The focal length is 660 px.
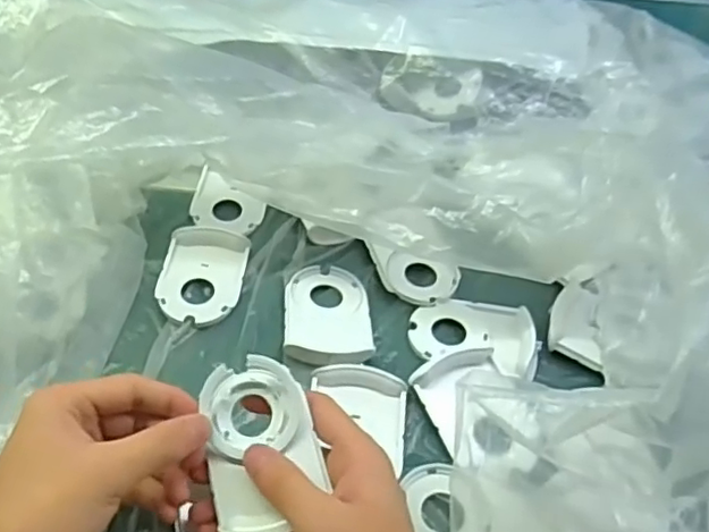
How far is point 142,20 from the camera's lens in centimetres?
51.0

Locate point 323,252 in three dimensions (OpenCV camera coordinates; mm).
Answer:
(-24, -11, 499)

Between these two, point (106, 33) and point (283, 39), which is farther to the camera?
point (283, 39)

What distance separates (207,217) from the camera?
50.9 cm

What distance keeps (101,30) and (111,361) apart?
21.8 cm

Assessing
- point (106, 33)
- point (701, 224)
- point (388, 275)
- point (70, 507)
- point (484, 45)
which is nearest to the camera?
point (70, 507)

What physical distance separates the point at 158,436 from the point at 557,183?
1.063 feet

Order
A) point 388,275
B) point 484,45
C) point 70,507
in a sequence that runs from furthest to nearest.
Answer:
point 484,45, point 388,275, point 70,507

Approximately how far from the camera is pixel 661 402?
12.04 inches

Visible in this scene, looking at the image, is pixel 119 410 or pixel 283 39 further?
pixel 283 39

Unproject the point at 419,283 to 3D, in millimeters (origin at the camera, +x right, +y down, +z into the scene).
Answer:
(45, 12, 484)

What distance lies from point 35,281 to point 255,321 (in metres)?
0.144

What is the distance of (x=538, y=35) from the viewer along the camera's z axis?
591 mm

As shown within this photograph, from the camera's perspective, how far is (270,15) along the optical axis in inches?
21.44

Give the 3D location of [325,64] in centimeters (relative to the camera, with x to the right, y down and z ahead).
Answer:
(-2.4, -16.4, 53.0)

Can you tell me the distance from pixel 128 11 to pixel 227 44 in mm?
86

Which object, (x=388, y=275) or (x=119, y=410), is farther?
(x=388, y=275)

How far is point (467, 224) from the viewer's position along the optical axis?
1.392 feet

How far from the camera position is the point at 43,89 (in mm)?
359

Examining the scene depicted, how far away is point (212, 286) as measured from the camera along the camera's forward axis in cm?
46.0

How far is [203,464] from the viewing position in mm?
337

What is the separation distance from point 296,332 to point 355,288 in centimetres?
6.3

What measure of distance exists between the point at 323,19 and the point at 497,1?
172 mm
